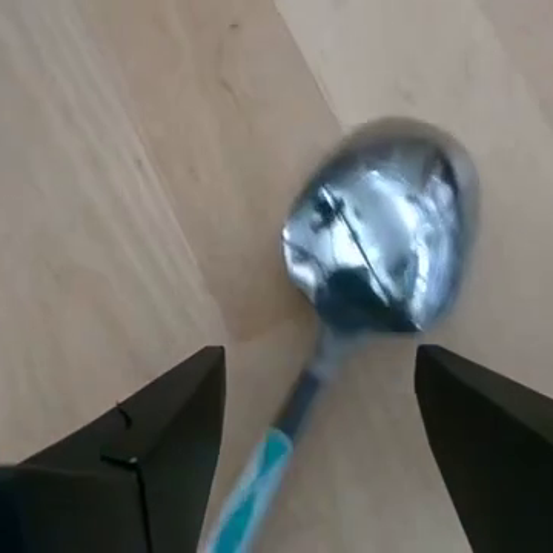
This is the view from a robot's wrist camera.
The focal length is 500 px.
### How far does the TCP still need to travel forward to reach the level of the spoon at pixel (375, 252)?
0.2 in

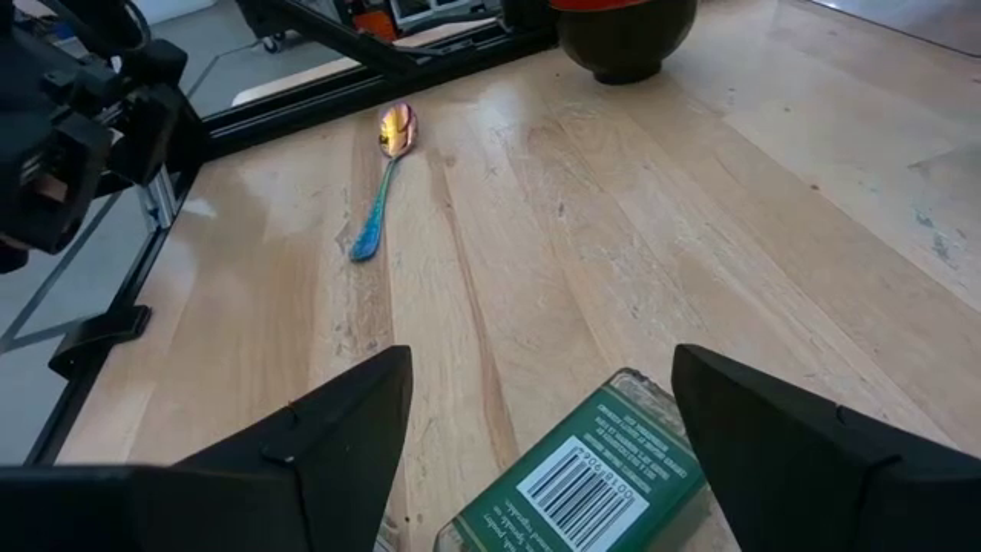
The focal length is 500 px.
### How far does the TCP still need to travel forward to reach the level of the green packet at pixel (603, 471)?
0.6 in

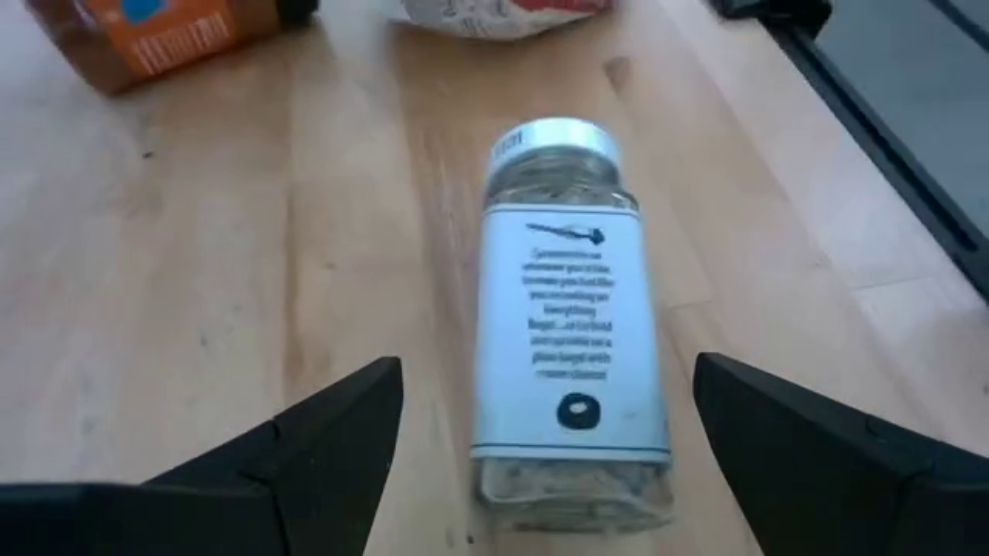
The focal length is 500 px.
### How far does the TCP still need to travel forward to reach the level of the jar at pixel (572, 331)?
0.2 in

